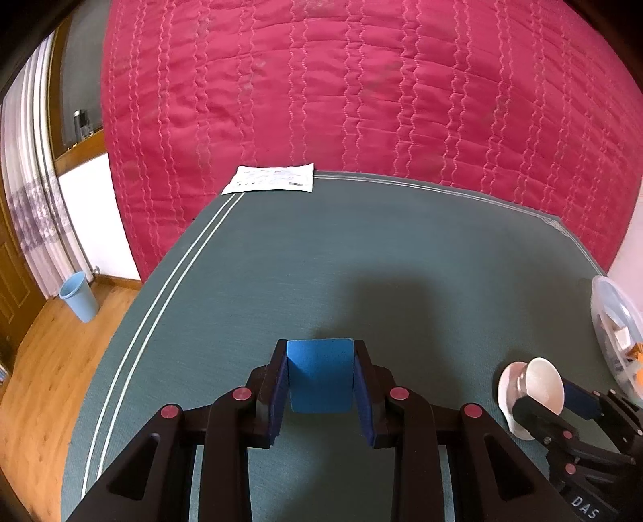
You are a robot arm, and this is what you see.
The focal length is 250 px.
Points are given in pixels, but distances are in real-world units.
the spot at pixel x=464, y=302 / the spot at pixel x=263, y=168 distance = 40cm.
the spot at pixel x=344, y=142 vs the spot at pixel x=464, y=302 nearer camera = The spot at pixel x=464, y=302.
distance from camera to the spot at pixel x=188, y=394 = 14cm.
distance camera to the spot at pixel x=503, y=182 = 40cm.
